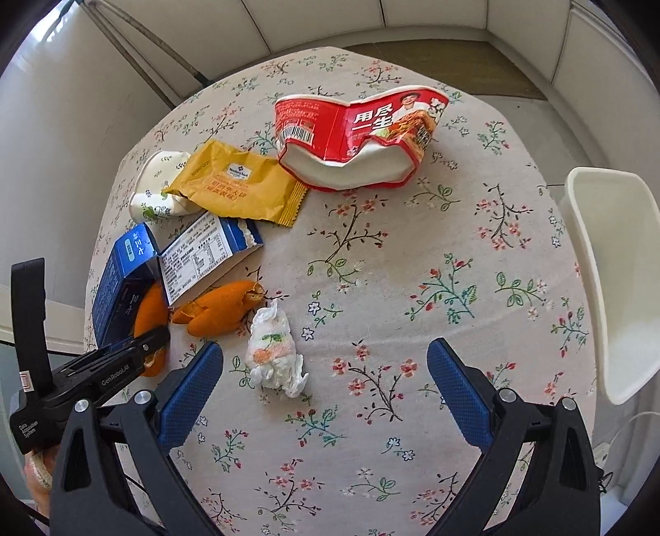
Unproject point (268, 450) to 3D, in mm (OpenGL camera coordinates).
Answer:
(-43, -136, -158)

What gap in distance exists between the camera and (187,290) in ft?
0.626

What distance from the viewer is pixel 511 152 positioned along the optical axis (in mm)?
163

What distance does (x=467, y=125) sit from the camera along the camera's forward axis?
181 mm

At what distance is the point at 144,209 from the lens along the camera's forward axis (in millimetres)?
206

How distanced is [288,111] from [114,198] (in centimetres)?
37.7

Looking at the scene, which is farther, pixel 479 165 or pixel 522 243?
pixel 479 165

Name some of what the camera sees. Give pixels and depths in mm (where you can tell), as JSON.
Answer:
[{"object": "small blue-and-white carton", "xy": [202, 255], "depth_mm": 193}, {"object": "peel", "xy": [151, 309], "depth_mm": 193}, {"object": "tissue", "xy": [274, 351], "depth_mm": 151}, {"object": "crushed red noodle cup", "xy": [354, 136], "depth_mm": 167}, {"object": "yellow wrapper", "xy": [239, 186], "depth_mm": 206}, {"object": "white bin", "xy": [610, 280]}]

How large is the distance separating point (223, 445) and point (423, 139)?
0.273m

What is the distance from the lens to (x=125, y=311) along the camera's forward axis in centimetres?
20.2

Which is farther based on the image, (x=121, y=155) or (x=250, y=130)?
(x=121, y=155)

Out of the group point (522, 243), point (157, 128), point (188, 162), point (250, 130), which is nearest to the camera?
point (522, 243)

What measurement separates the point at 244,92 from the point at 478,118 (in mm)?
282

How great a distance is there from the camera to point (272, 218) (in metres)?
0.194

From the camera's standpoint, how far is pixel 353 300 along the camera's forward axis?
171 mm

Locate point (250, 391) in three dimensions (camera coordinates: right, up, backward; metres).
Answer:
(-0.057, -0.090, -0.174)

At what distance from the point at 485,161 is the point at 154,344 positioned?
0.327 metres

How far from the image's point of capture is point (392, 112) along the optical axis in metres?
0.156
